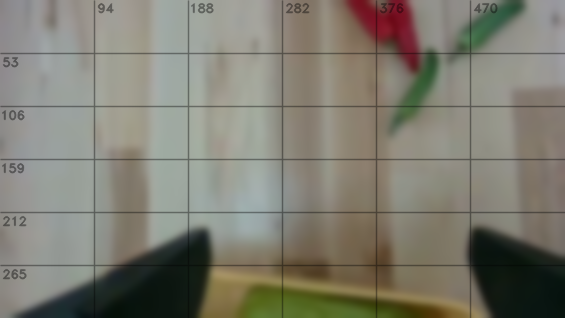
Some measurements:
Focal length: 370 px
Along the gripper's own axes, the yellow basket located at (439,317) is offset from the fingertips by seven centimetres right, nine centimetres down and eight centimetres forward.
